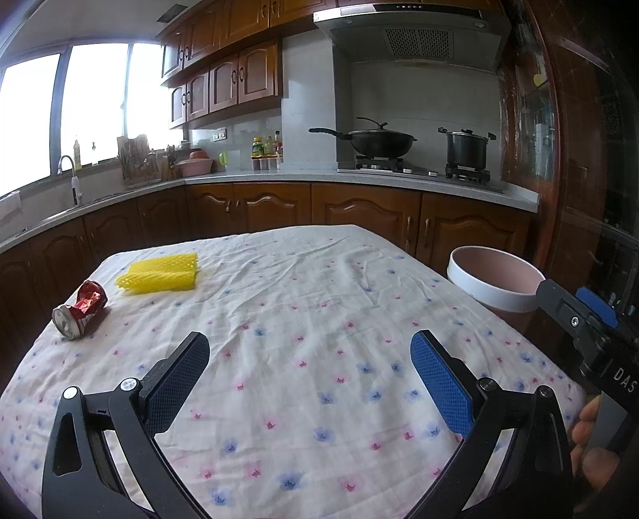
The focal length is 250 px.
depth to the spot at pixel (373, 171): 102 centimeters
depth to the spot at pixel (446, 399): 7 centimeters
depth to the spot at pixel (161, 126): 166 centimeters
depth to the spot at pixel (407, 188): 81 centimeters
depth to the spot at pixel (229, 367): 21 centimeters
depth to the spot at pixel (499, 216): 67 centimeters
